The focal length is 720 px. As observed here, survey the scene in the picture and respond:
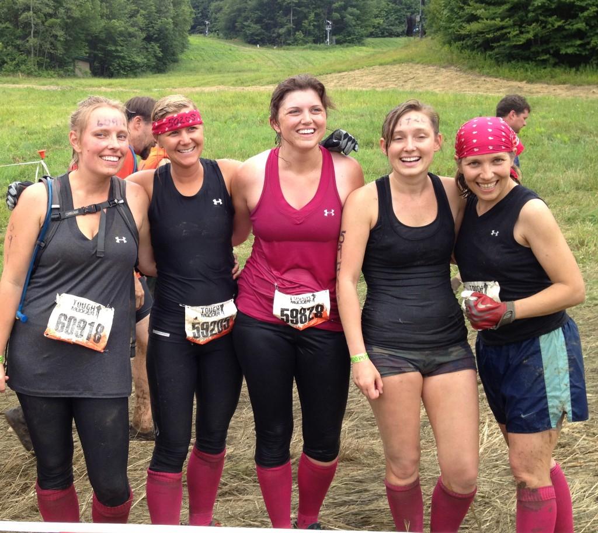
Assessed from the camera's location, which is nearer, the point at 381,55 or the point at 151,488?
the point at 151,488

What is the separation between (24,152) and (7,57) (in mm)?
41005

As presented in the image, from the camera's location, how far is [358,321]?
2.85m

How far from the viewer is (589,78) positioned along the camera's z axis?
2334cm

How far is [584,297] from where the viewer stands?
8.89 ft

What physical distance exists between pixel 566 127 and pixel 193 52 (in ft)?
198

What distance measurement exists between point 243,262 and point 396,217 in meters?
5.31

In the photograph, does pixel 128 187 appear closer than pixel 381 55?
Yes

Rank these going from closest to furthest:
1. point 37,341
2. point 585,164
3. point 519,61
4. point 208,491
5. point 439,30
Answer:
1. point 37,341
2. point 208,491
3. point 585,164
4. point 519,61
5. point 439,30

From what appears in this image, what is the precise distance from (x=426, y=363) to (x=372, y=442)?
1.76 metres

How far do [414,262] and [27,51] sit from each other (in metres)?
56.3

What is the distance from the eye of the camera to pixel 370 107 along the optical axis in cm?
1773

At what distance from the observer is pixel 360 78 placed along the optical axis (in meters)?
27.9

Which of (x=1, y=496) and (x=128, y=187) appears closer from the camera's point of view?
(x=128, y=187)

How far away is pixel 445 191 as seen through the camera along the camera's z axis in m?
2.97

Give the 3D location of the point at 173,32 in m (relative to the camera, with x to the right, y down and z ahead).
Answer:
(-11.41, -21.21, 65.19)

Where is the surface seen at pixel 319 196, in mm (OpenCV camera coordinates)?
(86, -292, 2984)

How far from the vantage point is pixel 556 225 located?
8.73 ft

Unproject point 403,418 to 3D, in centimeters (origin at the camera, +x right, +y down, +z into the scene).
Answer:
(41, 59, 279)

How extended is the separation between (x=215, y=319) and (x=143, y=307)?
1326mm

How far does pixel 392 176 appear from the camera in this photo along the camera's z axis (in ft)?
9.70

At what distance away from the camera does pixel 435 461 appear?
408 cm

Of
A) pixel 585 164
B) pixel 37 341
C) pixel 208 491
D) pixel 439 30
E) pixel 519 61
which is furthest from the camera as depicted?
pixel 439 30
